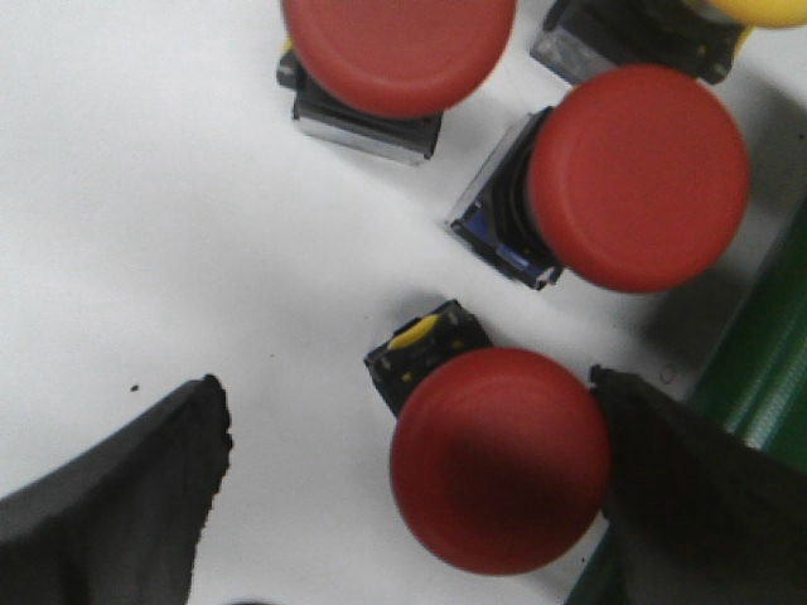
Determine the physical width of the red button at (x=499, y=460).
a) 2.0cm b) 3.9cm
Answer:
b
